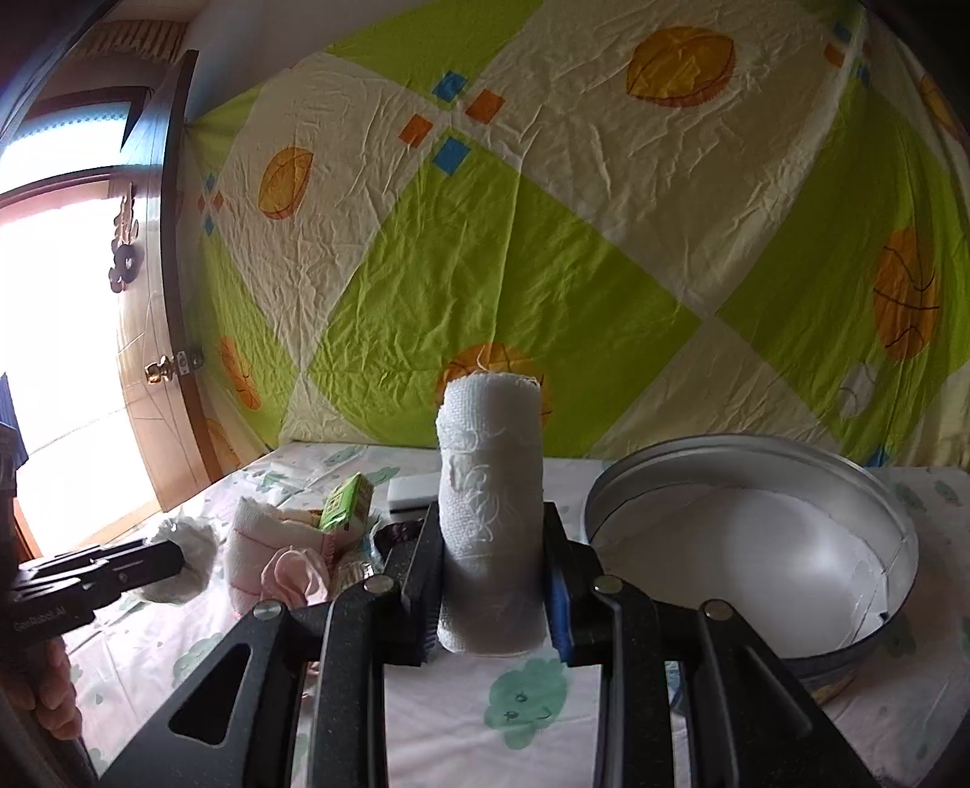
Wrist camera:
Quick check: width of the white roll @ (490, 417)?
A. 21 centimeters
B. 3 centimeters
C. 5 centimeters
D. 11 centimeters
B.
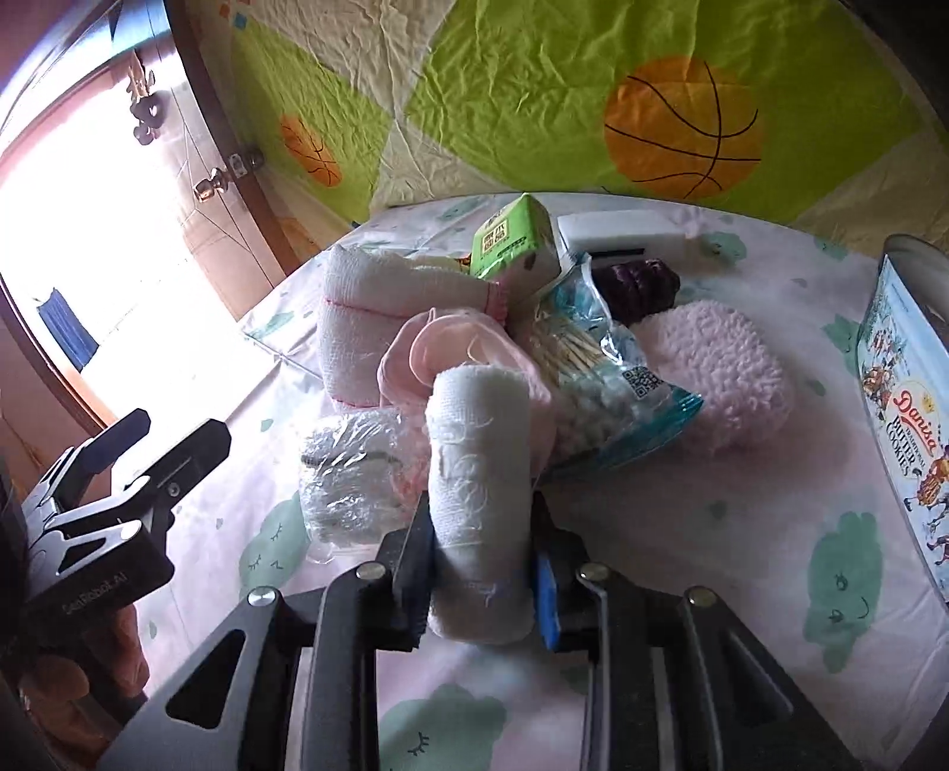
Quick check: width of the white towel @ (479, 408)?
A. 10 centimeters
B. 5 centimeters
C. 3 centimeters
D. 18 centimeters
C.
